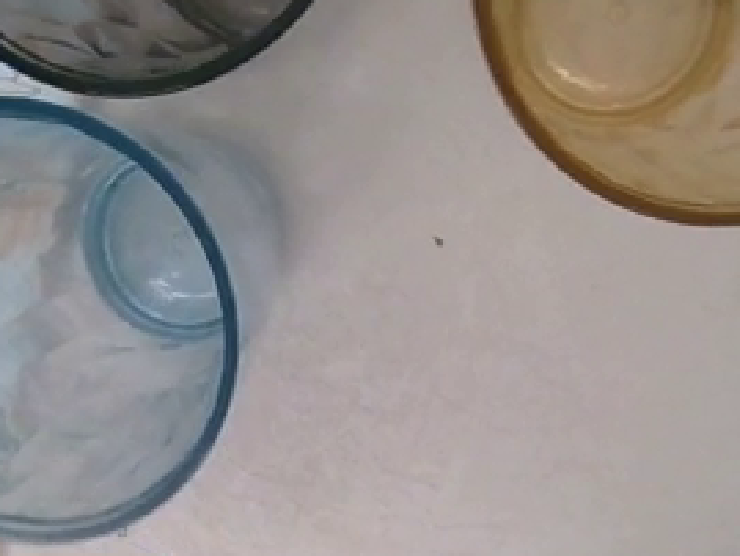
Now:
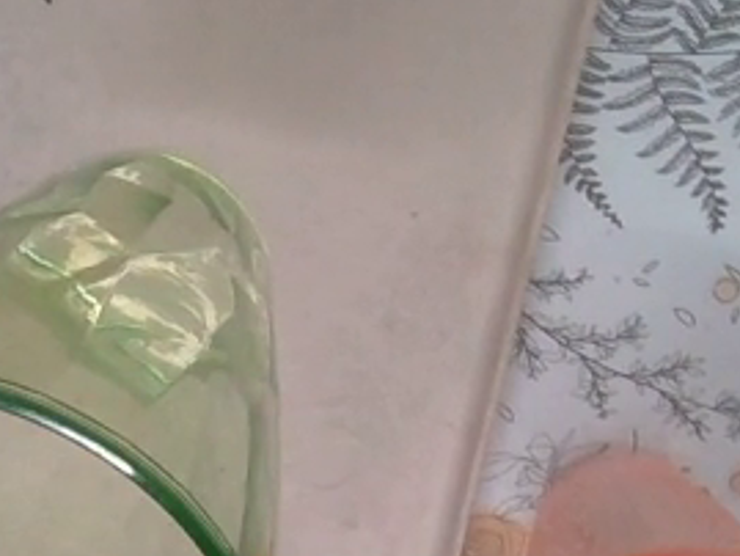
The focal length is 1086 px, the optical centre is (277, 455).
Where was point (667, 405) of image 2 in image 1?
out of view
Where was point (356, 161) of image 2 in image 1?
[718, 439]
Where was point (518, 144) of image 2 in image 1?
out of view
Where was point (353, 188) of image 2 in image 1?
[709, 464]
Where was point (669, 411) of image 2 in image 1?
out of view
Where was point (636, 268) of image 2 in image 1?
out of view
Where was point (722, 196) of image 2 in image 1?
out of view
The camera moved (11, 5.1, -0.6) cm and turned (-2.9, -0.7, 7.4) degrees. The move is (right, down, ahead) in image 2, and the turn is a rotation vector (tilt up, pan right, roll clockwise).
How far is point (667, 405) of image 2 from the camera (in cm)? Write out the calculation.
In image 1: out of view, so can't triangulate
Depth ≈ 34.9 cm
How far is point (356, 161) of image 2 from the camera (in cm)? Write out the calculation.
In image 1: (718, 439)
Lens distortion: small
With the camera's turn undone = (718, 439) rotated by (2.9, 0.7, -7.4) degrees = (726, 326)
Disparity in x = 726 − 356 = 370 px
Pixels from centre = 726 − 277 = 449 px
Depth = (focal length × move right − pixels from centre × move ahead) / disparity = (1086 × 11 − 449 × (-0.6)) / 370 = (11946 − (-269.4)) / 370 = 12215.4 / 370 = 33.0 cm
